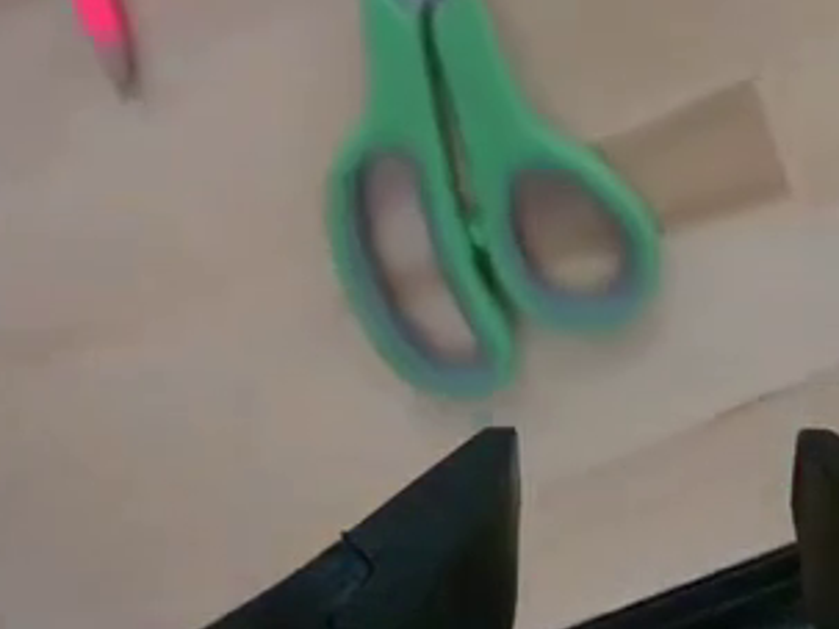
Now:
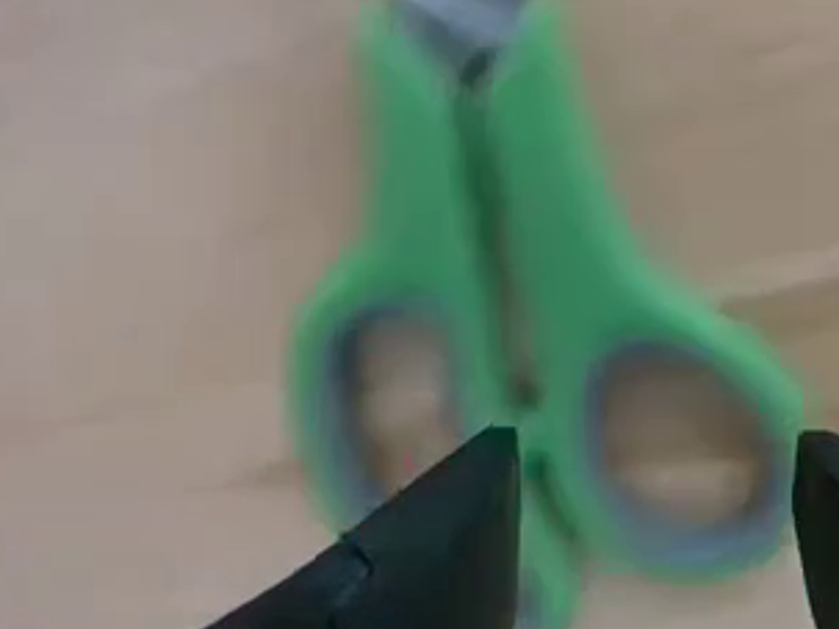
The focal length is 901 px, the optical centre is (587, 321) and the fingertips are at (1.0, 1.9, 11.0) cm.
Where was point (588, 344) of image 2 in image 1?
[508, 175]
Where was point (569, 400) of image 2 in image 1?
[501, 218]
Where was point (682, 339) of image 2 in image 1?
[570, 174]
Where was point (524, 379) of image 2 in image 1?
[471, 201]
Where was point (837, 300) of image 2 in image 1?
[684, 124]
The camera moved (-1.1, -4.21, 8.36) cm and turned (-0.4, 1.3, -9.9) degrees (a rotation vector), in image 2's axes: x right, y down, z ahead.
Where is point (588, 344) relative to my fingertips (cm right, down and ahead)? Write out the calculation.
Same point in image 1: (508, 175)
Lens distortion: small
With the camera's turn undone = (508, 175) rotated by (0.4, -1.3, 9.9) degrees = (514, 155)
Disparity in y = 155 - 344 = -189 px
Pixels from centre = 155 - 321 = -166 px
Depth = (focal length * move down - pixels from centre * move ahead) / disparity = (901 * (-4.21) - (-166) * 8.36) / (-189) = (-3793.21 - (-1387.76)) / (-189) = -2405.45 / (-189) = 12.7 cm
Right of the camera = (x - centre x) * depth / focal length = (588 - 587) * 12.7 / 901 = 0.0 cm
Down from the camera = (y - centre y) * depth / focal length = (344 - 321) * 12.7 / 901 = 0.3 cm
From the fingertips = (right, down, depth) - fingertips = (0.0, 0.3, 12.7) - (1.0, 1.9, 11.0) = (-1.0, -1.6, 1.7) cm
Between the fingers? no
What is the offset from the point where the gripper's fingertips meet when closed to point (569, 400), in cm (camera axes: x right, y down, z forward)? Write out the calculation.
Same point in image 1: (501, 218)
Lens distortion: small
With the camera's turn undone = (501, 218) rotated by (0.4, -1.3, 9.9) degrees = (500, 196)
Disparity in y = 196 - 400 = -204 px
Pixels from centre = 196 - 321 = -125 px
Depth = (focal length * move down - pixels from centre * move ahead) / disparity = (901 * (-4.21) - (-125) * 8.36) / (-204) = (-3793.21 - (-1045)) / (-204) = -2748.21 / (-204) = 13.5 cm
Right of the camera = (x - centre x) * depth / focal length = (569 - 587) * 13.5 / 901 = -0.3 cm
Down from the camera = (y - centre y) * depth / focal length = (400 - 321) * 13.5 / 901 = 1.2 cm
From the fingertips = (right, down, depth) - fingertips = (-0.3, 1.2, 13.5) - (1.0, 1.9, 11.0) = (-1.3, -0.7, 2.5) cm
Between the fingers? no
